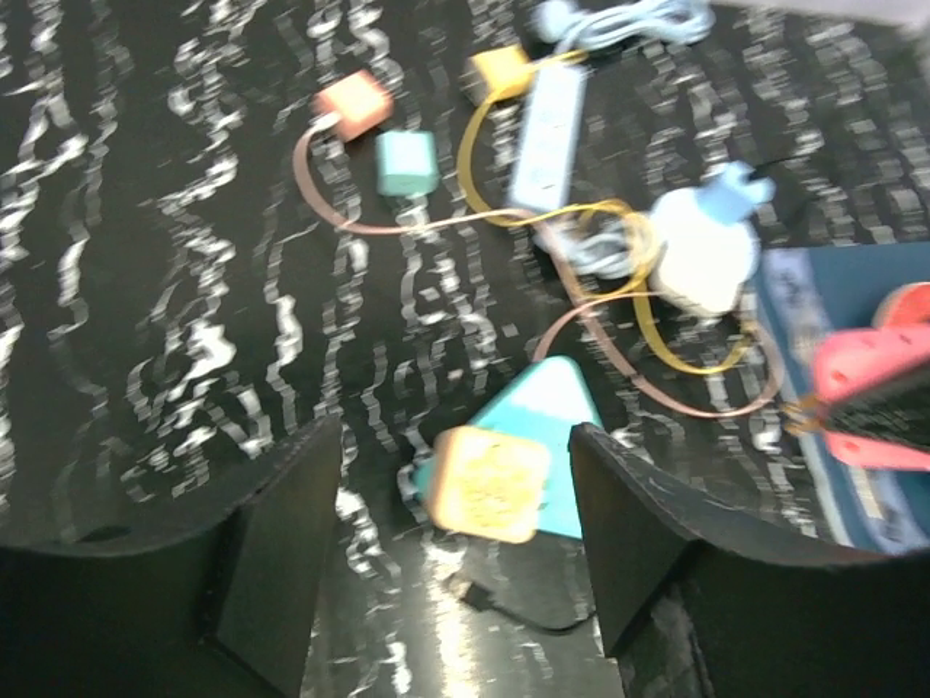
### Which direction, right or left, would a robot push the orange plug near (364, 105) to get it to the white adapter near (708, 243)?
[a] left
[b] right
b

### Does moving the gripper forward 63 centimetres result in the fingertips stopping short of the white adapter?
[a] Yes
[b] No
b

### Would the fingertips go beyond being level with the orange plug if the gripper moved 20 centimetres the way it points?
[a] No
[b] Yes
a

